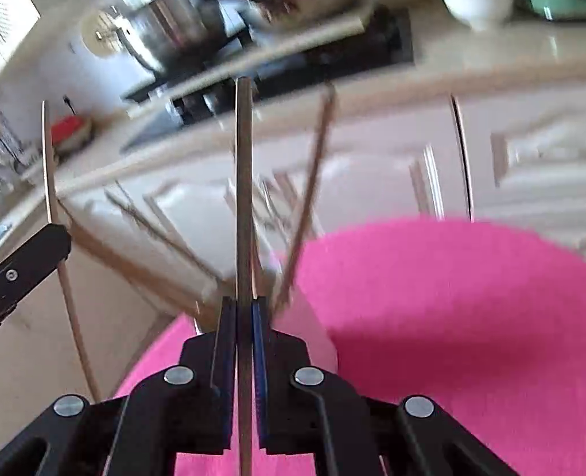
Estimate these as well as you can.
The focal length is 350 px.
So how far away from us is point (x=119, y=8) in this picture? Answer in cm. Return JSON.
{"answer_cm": 102.3}
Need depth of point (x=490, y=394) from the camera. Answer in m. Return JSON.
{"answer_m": 0.223}
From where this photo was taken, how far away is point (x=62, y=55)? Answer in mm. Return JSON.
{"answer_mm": 1231}
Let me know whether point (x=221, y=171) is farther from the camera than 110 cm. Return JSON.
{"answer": false}
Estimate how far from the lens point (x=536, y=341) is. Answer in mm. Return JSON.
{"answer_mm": 232}
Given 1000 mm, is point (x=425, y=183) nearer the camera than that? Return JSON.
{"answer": true}
